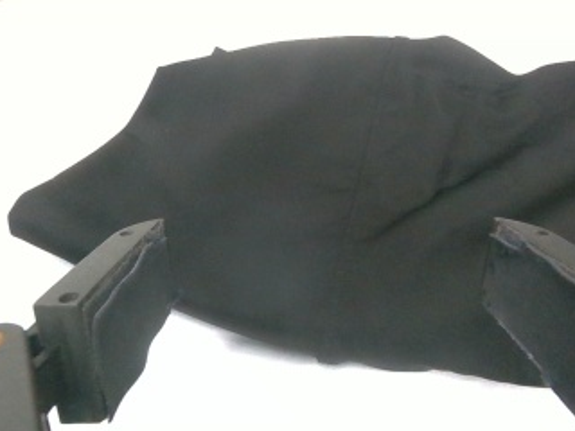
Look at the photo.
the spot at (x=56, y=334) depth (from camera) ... 65 mm
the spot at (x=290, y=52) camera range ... 237 mm
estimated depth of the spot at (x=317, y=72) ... 231 mm
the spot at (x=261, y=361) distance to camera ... 149 mm
